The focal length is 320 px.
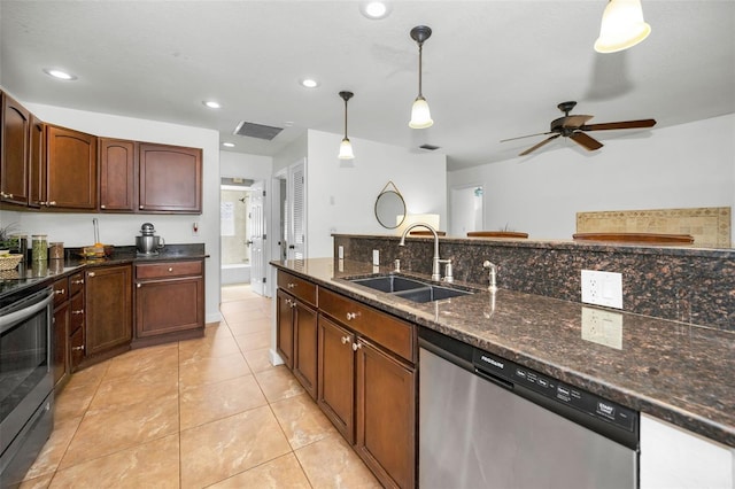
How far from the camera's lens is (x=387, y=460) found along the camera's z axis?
1362 millimetres

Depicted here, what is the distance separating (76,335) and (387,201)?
12.0 ft

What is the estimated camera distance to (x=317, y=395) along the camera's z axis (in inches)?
77.2

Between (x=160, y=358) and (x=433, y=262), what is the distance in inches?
105

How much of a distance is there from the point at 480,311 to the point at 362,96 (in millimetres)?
2573

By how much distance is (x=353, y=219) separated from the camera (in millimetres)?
4461

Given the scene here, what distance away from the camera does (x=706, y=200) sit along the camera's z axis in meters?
3.76

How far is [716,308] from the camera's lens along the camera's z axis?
3.19 ft

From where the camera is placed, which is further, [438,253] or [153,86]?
[153,86]

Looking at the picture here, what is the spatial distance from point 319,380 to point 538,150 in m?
5.07

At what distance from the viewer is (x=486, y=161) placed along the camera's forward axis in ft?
20.0

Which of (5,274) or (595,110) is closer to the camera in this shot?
(5,274)

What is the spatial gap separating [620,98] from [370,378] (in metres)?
3.62

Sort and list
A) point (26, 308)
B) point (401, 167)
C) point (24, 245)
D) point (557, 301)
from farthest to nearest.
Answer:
point (401, 167) > point (24, 245) > point (26, 308) > point (557, 301)

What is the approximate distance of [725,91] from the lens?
300cm

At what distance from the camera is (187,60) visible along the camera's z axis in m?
2.40

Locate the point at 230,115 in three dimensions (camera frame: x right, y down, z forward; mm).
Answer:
(-1488, -1401, 3523)

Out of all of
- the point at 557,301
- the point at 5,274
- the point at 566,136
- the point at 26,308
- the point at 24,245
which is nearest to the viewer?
the point at 557,301

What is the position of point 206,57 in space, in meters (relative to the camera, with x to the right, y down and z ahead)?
(-1.18, -1.36, 2.37)

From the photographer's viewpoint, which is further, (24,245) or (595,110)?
(595,110)

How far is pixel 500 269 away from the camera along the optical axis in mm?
1604

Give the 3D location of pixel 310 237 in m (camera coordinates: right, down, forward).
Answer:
(-0.72, -0.09, 4.09)

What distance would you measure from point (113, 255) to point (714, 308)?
14.5ft
